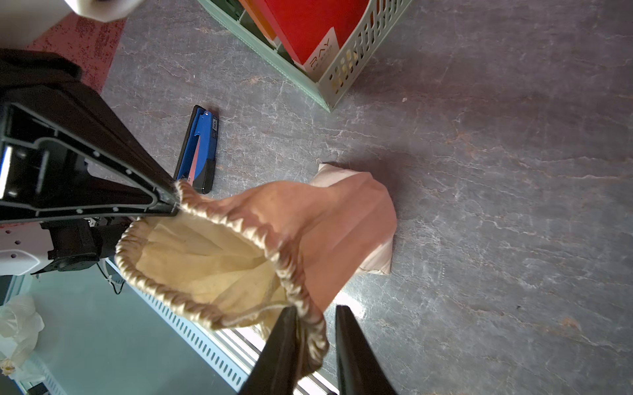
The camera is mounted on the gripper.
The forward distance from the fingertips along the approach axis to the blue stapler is 33.8 centimetres.
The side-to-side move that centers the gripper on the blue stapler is 22.3 centimetres to the left.
